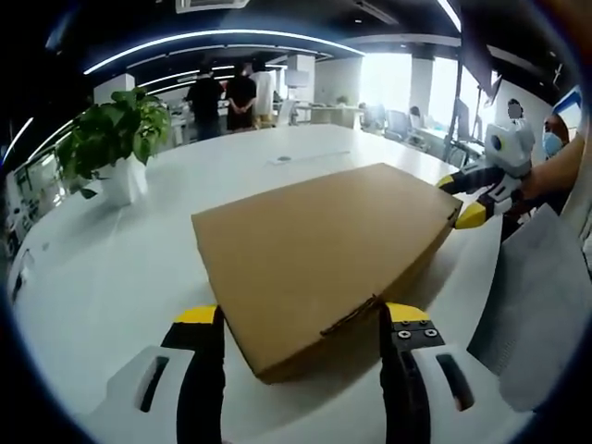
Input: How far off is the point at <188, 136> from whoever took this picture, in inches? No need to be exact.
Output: Somewhere near 93in.
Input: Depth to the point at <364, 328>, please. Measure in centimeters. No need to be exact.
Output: 17cm or so.
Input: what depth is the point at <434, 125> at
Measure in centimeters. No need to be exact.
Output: Roughly 313cm from the viewpoint.
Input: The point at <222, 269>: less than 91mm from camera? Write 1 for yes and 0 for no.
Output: 0
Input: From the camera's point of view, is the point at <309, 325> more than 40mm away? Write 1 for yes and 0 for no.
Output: 1
